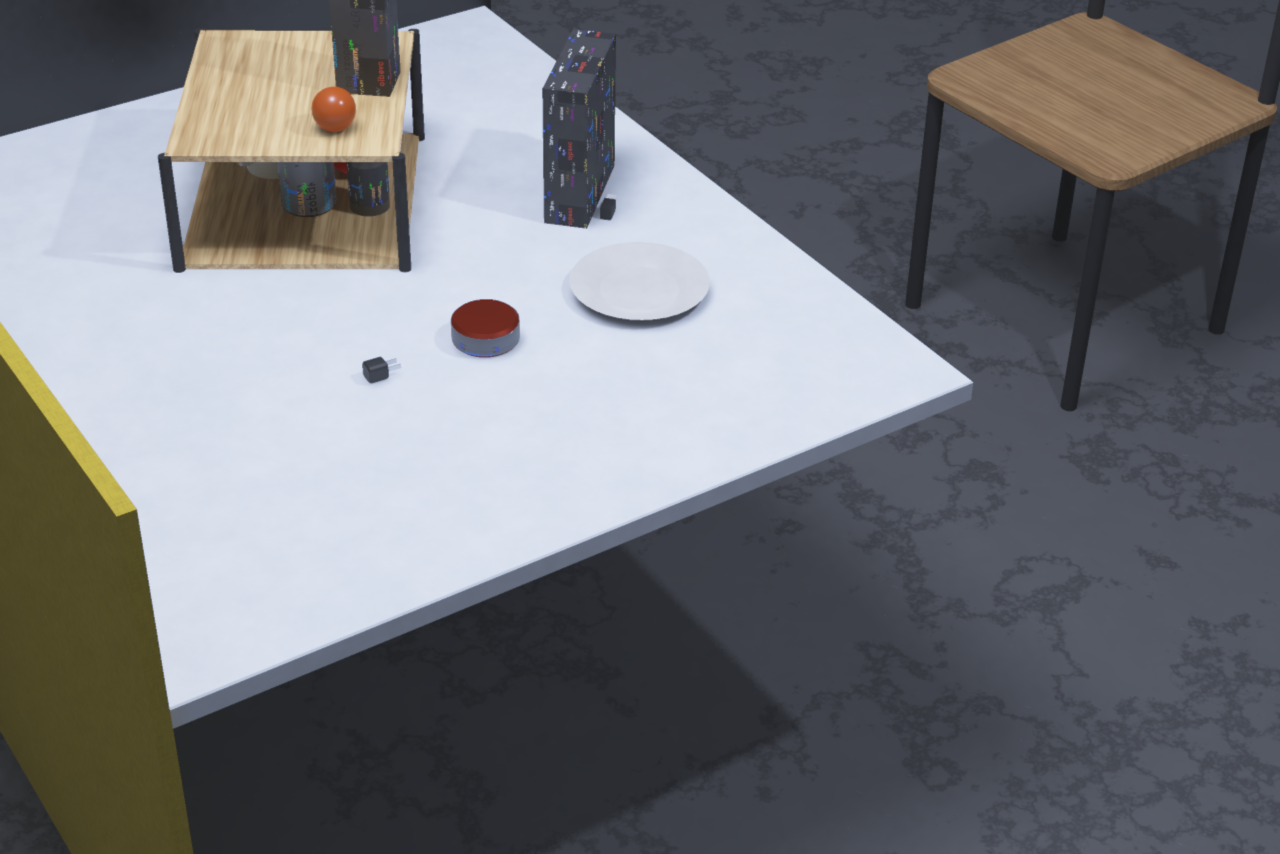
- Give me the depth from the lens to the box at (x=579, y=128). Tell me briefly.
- About 2.78 metres from the camera.
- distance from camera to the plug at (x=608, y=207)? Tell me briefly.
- Looks like 2.88 metres.
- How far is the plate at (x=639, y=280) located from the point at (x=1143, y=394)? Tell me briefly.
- Close to 1.25 metres.
